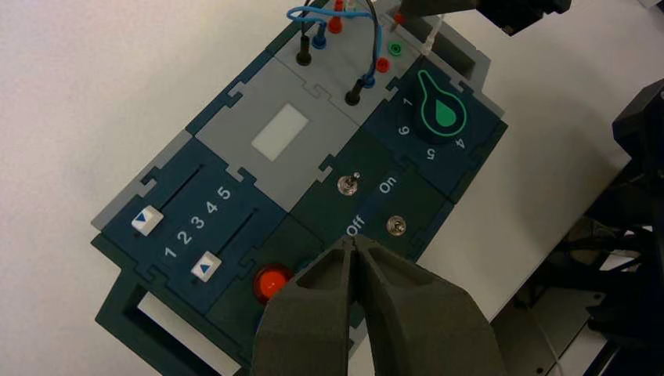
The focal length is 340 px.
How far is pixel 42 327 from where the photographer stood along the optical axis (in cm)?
30.8

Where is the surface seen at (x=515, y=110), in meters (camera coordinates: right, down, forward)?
(0.235, -0.102, 0.430)

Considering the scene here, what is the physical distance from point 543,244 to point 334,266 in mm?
393

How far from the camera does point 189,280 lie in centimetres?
25.2

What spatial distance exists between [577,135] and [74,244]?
592mm

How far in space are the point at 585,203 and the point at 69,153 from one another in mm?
591

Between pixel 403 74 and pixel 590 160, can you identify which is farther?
pixel 590 160

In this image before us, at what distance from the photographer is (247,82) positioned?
29.0 cm

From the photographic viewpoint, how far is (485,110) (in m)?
0.321

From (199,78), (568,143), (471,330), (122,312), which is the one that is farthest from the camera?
(568,143)

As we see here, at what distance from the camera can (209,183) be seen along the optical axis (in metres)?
0.269

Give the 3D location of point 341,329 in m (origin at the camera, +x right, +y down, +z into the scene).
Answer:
(0.002, 0.029, 0.071)

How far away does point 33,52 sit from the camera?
35.2 cm

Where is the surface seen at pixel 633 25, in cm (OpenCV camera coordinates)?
(43.7, -23.9, 48.7)

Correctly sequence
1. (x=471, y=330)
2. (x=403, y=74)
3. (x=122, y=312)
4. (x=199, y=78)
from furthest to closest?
1. (x=199, y=78)
2. (x=403, y=74)
3. (x=122, y=312)
4. (x=471, y=330)

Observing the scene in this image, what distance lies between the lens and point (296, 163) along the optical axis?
0.932ft

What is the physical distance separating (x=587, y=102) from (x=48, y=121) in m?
0.642

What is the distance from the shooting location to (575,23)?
47.2 centimetres

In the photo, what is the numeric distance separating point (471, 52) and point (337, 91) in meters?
0.145

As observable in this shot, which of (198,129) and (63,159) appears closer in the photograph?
(198,129)

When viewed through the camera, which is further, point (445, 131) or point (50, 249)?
point (50, 249)

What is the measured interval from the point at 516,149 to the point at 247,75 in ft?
1.087

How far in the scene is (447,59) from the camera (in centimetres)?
34.0
